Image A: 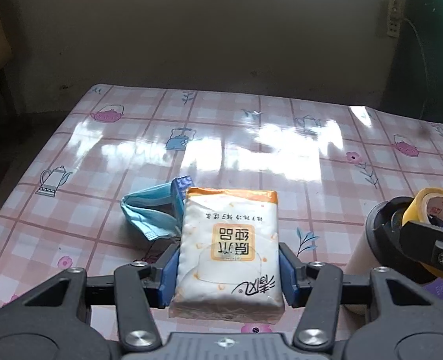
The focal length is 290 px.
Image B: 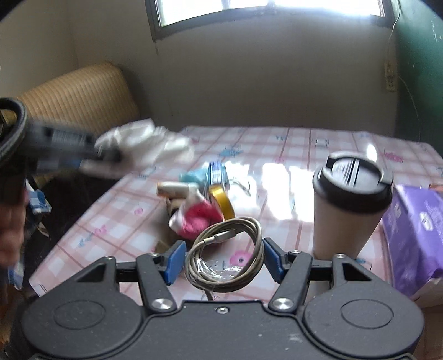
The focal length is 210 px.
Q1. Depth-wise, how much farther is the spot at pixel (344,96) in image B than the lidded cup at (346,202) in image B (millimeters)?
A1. Approximately 744mm.

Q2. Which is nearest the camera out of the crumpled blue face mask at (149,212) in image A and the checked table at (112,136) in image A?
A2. The crumpled blue face mask.

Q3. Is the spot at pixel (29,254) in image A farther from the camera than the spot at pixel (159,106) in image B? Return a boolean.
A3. False

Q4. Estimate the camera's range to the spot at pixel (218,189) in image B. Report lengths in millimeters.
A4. Approximately 296mm.

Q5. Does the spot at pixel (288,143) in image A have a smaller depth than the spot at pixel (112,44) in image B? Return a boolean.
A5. True

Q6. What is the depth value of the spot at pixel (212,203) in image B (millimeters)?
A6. Approximately 293mm.

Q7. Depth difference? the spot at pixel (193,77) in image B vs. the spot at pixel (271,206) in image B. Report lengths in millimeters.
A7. Approximately 732mm.

